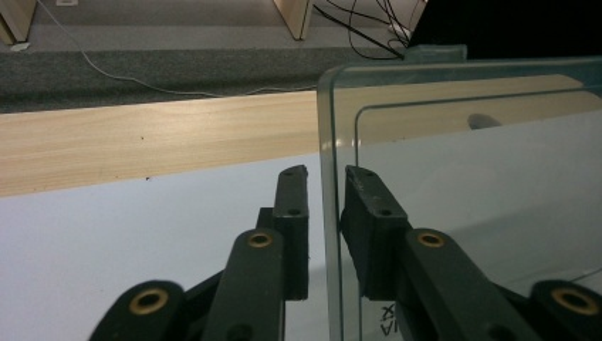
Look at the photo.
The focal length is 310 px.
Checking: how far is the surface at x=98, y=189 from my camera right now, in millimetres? 193 millimetres
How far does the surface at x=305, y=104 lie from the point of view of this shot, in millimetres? 316 millimetres
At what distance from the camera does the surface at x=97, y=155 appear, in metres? 0.232 metres
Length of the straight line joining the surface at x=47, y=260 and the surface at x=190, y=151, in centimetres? 11.8 centimetres
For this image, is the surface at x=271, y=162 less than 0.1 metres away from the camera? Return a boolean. false
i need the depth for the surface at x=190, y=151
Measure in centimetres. 25.1 centimetres
